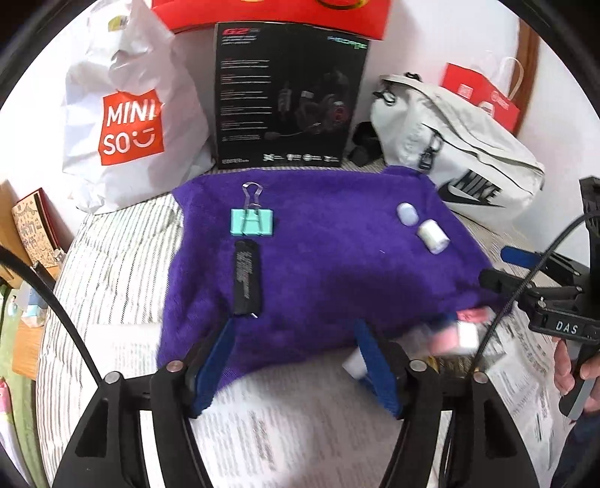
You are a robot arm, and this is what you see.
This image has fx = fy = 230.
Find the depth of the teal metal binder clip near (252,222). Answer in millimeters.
Its depth is about 234 mm.
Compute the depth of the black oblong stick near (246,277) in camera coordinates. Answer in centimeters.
Around 19.1 cm.
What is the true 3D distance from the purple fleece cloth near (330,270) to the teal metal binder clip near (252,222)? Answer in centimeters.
Best guess: 9.4 cm.
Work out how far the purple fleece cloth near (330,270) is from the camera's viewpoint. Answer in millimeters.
Estimated at 219 mm.
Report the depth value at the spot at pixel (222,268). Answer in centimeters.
Somewhere near 20.6 cm.
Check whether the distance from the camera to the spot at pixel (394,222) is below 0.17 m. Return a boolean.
False
